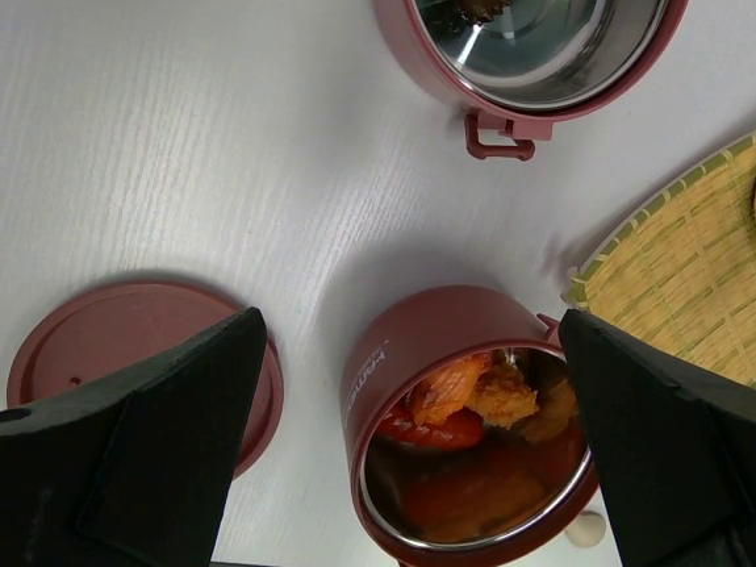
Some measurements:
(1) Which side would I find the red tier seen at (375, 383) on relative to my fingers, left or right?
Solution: Left.
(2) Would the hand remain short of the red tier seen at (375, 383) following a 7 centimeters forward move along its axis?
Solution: No.
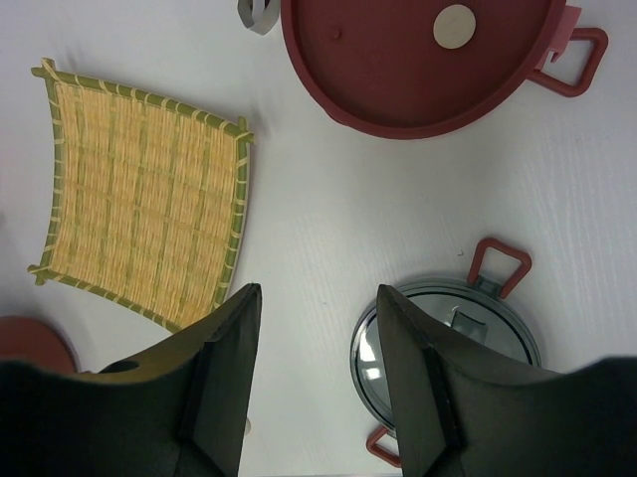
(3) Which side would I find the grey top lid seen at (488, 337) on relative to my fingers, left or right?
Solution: Right.
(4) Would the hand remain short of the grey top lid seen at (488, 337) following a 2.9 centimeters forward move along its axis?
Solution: Yes.
